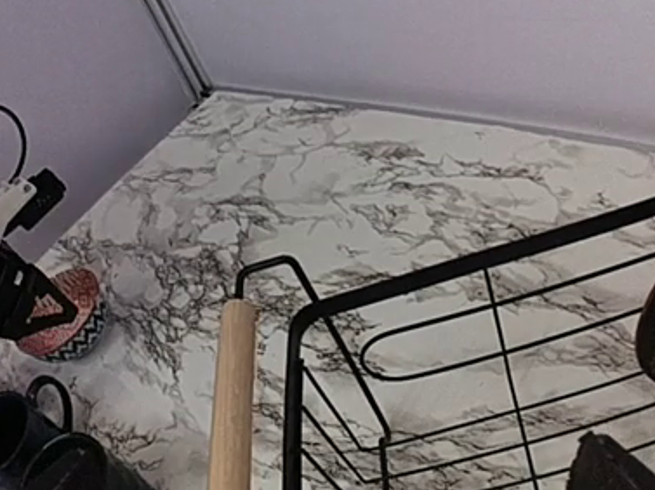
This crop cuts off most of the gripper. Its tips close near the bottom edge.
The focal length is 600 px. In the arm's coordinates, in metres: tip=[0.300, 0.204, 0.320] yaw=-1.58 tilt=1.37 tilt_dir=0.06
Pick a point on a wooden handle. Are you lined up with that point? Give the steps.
Wooden handle: at (230, 440)
Spot straight below the gripper: below the image
Offset right in the image ≈ -0.083 m
Offset up in the image ≈ 0.078 m
Image right, in the arm's axes = (cos(yaw), sin(yaw)) = (cos(-1.58), sin(-1.58)) = (-0.009, -1.000)
Image up, in the arm's axes = (-sin(yaw), cos(yaw)) = (1.000, -0.009)
Move = offset right × image right + offset up × image up = -0.083 × (-0.009, -1.000) + 0.078 × (1.000, -0.009) = (0.079, 0.082) m
Target = tip + move = (0.300, 0.204) + (0.079, 0.082) = (0.379, 0.286) m
Distance to move = √(0.079² + 0.082²) = 0.114 m
Lined up (within 0.02 m)? 0.114 ≥ 0.02, so no
